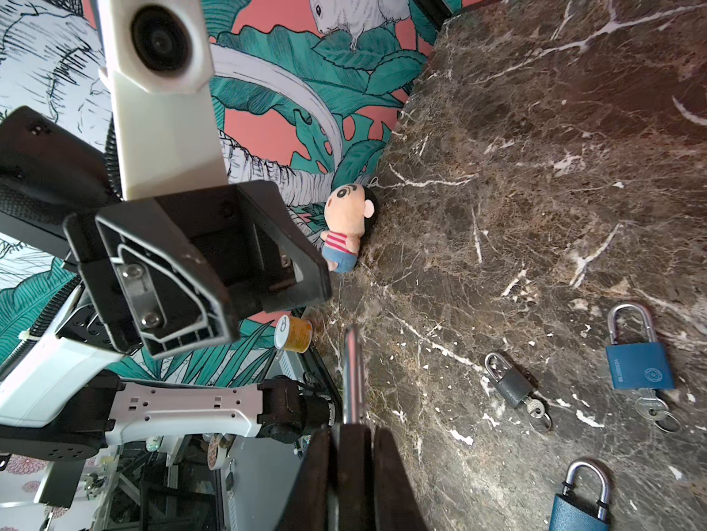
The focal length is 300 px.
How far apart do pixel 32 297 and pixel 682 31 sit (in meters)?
1.00

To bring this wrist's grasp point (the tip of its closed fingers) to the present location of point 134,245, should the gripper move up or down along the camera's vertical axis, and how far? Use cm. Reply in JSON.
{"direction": "up", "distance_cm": 6.0}

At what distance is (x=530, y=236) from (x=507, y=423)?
0.676 feet

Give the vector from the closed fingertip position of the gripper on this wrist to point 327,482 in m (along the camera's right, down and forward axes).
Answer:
(-0.003, -0.005, -0.023)

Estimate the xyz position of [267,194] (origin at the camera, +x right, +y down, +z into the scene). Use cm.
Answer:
(-4.3, -3.2, 14.6)

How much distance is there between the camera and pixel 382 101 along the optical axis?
705 mm

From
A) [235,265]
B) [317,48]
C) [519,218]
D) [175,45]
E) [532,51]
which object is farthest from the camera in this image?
[317,48]

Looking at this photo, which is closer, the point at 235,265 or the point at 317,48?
the point at 235,265

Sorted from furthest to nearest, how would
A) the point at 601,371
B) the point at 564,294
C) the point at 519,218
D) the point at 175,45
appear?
the point at 519,218
the point at 564,294
the point at 601,371
the point at 175,45

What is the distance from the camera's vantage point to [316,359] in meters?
0.65

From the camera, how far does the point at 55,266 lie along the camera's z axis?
0.54 m

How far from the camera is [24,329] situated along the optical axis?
55.5 centimetres

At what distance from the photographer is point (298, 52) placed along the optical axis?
596 millimetres

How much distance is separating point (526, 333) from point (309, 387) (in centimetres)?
39.3

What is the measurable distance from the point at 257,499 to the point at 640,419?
0.73m

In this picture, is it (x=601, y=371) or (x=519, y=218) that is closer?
(x=601, y=371)

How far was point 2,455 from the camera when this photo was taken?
307mm

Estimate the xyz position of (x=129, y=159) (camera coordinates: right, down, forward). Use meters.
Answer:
(-0.097, -0.043, 0.128)

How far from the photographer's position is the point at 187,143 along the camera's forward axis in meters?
0.14

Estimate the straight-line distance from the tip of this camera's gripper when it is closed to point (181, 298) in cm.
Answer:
8.9

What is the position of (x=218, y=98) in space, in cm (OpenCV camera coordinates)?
(-25.5, -29.1, 56.1)

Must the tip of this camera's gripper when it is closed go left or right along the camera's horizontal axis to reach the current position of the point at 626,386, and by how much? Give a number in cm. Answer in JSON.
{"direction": "right", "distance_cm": 23.4}

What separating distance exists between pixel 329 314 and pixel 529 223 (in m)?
0.43

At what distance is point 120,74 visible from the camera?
115 mm

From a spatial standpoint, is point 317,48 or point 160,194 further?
point 317,48

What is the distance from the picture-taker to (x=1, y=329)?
541 millimetres

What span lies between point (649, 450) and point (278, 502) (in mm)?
625
